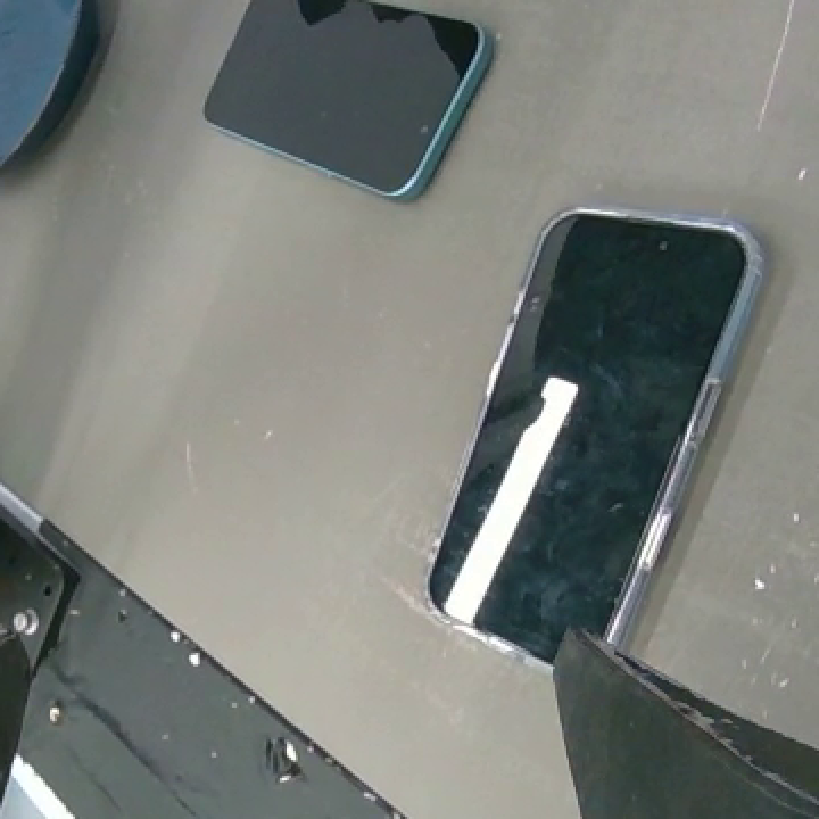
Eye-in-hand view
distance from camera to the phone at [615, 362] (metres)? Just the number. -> 0.288
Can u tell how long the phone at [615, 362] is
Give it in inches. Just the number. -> 5.8
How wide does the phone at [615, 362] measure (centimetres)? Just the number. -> 7.4
